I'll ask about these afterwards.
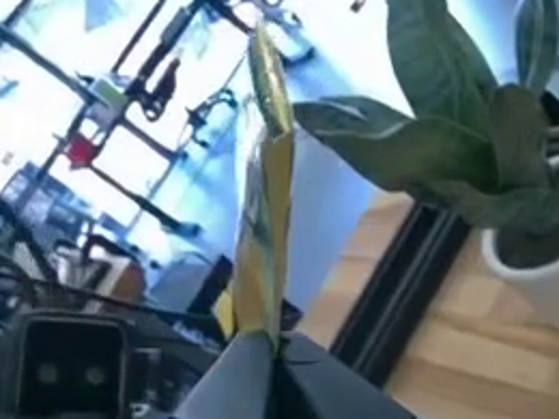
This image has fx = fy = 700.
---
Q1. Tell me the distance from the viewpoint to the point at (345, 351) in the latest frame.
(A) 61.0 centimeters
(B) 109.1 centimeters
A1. A

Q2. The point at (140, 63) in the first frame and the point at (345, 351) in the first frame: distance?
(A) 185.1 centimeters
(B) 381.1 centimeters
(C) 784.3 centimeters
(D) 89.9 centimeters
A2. B

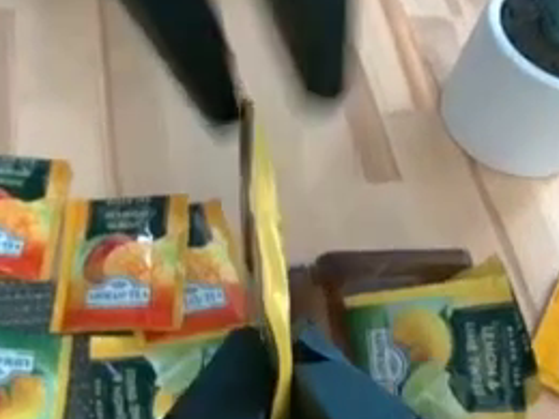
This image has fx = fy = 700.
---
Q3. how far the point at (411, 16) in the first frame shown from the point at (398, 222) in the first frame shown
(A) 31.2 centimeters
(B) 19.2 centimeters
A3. A

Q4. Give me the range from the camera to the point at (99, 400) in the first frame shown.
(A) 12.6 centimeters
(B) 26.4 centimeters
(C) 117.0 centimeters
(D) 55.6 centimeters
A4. B

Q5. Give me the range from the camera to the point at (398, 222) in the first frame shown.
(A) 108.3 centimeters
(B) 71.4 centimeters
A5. B

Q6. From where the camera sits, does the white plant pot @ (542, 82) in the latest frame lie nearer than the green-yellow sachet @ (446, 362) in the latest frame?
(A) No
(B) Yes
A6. A

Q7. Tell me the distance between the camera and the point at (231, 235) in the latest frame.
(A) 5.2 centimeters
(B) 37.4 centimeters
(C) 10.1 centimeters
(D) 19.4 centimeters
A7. B

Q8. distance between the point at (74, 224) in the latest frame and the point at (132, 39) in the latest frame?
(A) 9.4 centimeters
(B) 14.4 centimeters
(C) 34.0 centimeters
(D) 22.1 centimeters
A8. B

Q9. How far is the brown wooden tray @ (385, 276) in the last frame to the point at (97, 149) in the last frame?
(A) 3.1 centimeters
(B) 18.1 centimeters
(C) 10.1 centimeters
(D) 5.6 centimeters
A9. B

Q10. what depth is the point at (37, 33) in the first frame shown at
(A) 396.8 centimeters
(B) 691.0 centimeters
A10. A

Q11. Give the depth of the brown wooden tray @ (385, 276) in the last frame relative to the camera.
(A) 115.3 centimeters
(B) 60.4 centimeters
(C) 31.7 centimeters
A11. C

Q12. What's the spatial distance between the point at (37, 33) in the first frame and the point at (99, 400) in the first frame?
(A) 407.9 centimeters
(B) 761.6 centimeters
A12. A

